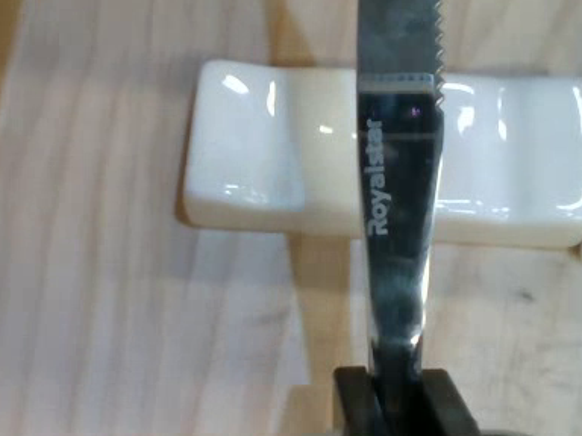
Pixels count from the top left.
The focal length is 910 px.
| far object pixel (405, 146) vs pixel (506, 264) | Pixel (506, 264) |
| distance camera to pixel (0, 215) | 25.7 cm |
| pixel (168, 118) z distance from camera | 26.5 cm |
